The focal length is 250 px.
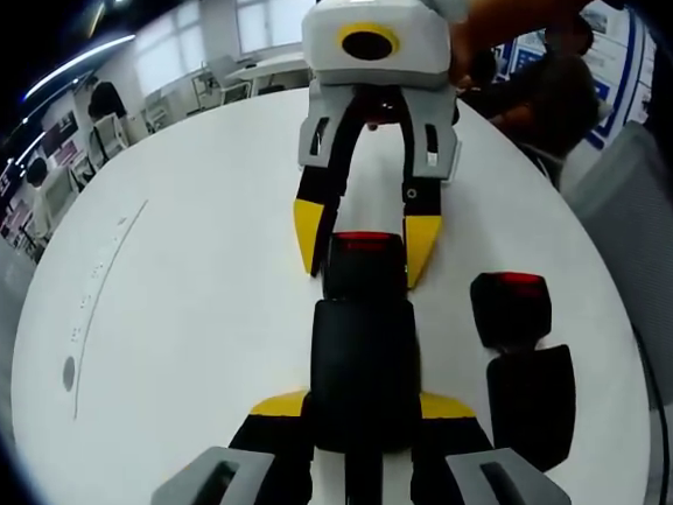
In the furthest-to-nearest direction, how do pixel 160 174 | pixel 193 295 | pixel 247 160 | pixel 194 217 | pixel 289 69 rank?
pixel 289 69 → pixel 160 174 → pixel 247 160 → pixel 194 217 → pixel 193 295

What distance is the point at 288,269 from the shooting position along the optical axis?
0.171m

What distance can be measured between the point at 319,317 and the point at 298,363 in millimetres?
39

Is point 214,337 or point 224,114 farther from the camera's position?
point 224,114

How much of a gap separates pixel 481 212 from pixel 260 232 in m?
0.194

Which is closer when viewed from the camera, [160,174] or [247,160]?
[247,160]

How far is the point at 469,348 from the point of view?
12.3cm

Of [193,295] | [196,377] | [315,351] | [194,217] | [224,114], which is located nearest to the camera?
[315,351]

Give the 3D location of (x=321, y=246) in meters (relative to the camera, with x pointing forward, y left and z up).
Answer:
(0.160, 0.010, 0.004)

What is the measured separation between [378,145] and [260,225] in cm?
17.5

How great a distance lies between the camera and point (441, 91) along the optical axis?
116 mm

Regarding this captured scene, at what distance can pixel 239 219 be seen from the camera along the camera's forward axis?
0.210 meters

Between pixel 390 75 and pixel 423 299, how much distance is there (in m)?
0.136

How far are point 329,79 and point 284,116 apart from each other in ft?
1.023

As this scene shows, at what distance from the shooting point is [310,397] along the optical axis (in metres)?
0.091

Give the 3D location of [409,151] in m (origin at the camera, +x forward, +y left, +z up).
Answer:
(0.139, -0.044, 0.064)

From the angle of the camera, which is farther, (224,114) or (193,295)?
(224,114)

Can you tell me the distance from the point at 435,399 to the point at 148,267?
9.90 inches

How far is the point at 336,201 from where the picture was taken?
0.156m

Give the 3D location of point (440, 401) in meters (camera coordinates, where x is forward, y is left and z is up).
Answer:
(0.081, -0.042, -0.061)

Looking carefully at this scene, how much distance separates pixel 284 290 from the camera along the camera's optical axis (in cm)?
16.0

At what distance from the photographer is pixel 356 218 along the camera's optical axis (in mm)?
198

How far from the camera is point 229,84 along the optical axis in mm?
1510
